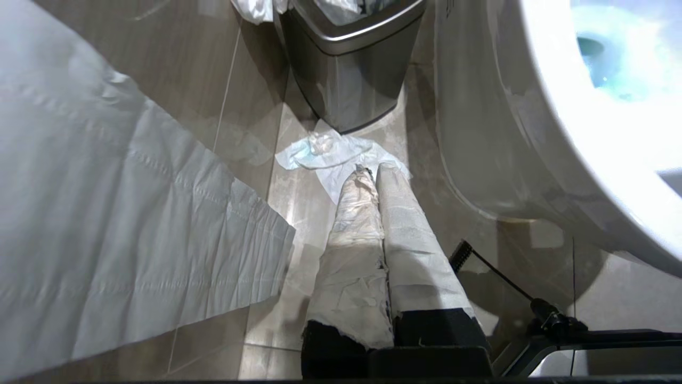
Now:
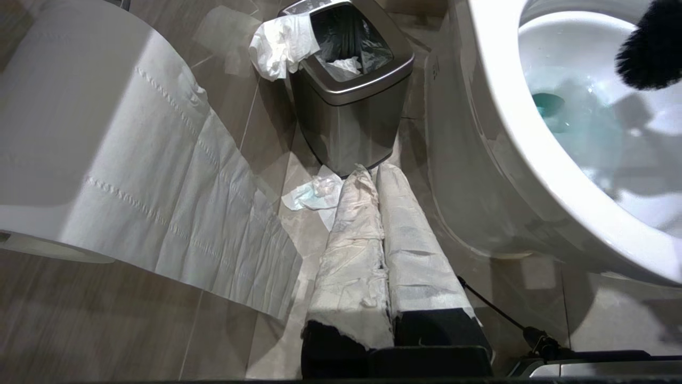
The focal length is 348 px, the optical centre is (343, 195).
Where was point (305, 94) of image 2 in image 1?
[297, 35]
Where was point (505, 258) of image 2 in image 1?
[515, 222]
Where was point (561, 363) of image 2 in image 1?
[575, 348]
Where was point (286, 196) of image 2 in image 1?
[280, 154]
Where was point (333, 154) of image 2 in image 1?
[331, 107]
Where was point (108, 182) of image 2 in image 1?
out of view
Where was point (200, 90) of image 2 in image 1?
[119, 79]
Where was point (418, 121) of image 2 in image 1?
[427, 66]
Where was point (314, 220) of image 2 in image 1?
[311, 181]
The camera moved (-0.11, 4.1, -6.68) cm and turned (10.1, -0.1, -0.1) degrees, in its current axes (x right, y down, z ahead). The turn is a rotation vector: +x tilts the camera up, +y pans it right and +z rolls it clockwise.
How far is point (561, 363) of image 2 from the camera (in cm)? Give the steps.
Match in image 1: (575, 348)
Lens distortion: small
Without the rotation = (575, 348) rotated by (-10.1, 0.1, 0.1) degrees = (599, 429)
Shift in y = 429 - 363 = 66 px
Pixels from centre = 429 - 195 = 234 px
Depth = (focal length * move down - pixels from centre * move ahead) / shift = (348 * 4.1 - 234 * (-6.68)) / 66 = (1426.8 - (-1563.12)) / 66 = 2989.92 / 66 = 45.3 cm
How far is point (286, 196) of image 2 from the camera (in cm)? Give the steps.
Match in image 1: (280, 154)
Lens distortion: small
Without the rotation = (280, 154) rotated by (-10.1, 0.1, 0.1) degrees = (281, 215)
Shift in y = 215 - 196 = 19 px
Pixels from centre = 215 - 195 = 20 px
Depth = (focal length * move down - pixels from centre * move ahead) / shift = (348 * 4.1 - 20 * (-6.68)) / 19 = (1426.8 - (-133.6)) / 19 = 1560.4 / 19 = 82.1 cm
